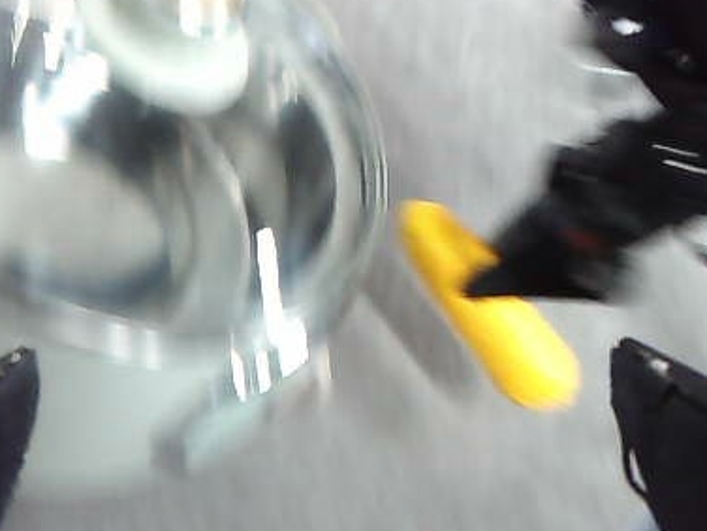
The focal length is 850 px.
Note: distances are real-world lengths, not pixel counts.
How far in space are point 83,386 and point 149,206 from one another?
0.616 feet

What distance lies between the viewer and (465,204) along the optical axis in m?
0.654

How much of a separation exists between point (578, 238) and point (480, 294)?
0.218 ft

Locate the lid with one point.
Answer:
(87,104)

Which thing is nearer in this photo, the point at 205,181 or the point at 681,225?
the point at 681,225

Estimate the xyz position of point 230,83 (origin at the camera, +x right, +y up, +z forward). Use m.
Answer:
(-0.048, 0.071, 0.329)

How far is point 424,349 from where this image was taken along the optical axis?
54.4cm

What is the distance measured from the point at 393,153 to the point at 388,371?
0.633ft

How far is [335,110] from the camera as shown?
0.417 m

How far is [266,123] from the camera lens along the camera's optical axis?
0.437 m

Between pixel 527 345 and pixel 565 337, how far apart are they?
0.543 feet

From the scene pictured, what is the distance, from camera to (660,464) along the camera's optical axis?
12.1 cm

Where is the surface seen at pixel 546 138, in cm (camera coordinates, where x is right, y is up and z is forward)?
(17.4, 11.5, 77.2)

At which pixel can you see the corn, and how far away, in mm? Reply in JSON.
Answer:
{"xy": [491, 307], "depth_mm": 481}

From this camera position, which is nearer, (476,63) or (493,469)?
(493,469)

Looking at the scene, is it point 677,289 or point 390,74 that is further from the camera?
point 677,289

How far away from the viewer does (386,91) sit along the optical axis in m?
0.681

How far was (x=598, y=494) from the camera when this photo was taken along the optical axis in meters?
0.559

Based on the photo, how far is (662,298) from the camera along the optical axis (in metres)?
0.726
